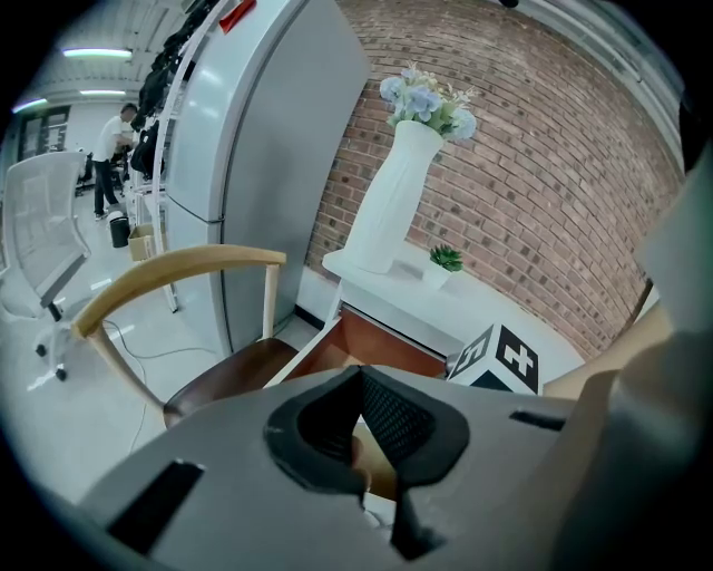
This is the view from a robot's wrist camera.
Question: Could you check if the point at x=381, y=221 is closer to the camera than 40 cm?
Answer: yes

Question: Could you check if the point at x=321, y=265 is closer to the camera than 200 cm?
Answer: yes

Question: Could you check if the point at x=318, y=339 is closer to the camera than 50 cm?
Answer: yes

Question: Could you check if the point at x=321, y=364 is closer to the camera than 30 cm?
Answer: no

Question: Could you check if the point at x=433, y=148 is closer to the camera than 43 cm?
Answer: yes

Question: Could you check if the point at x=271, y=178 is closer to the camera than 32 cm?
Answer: no

